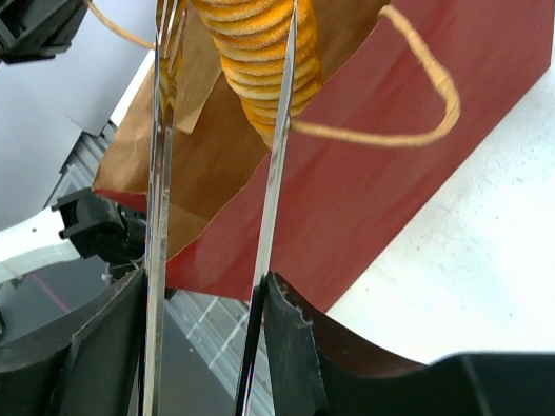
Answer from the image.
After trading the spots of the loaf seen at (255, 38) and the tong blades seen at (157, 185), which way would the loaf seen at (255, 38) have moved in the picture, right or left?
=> Left
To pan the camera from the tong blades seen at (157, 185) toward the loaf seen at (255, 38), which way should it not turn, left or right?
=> Left
